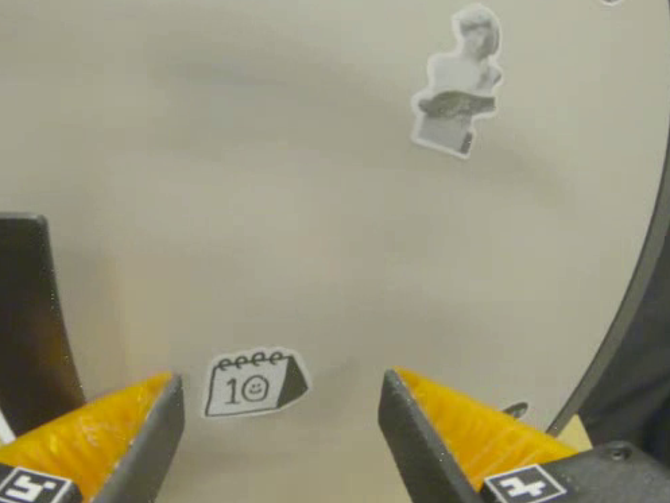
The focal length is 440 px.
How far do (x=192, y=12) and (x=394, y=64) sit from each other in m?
0.068

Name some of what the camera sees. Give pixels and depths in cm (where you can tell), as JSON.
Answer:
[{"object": "small calendar sticker", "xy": [251, 383]}, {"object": "pale cabinet door", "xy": [282, 162], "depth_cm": 13.8}, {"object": "dark panel", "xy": [10, 305]}, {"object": "statue-bust sticker", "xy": [459, 80], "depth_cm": 14.3}]

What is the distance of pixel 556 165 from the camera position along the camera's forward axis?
0.174m

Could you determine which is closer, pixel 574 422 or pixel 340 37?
pixel 340 37

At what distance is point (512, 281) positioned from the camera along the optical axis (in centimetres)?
19.5

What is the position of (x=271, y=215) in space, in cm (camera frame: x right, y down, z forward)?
(-2.1, -1.4, 14.5)

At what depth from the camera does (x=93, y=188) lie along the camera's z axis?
0.122 m

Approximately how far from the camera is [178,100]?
0.119 metres

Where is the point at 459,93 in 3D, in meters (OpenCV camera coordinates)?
(0.046, -0.063, 0.146)

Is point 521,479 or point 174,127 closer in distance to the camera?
point 521,479

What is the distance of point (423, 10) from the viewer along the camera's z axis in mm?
128

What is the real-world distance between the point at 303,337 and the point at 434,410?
6.3 cm

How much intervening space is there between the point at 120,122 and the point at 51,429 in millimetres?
109

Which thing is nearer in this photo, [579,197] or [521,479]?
[521,479]

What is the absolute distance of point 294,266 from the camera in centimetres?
15.6

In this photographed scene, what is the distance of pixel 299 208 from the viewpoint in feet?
0.482

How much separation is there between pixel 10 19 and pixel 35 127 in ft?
0.140

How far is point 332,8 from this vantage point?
11.9 centimetres
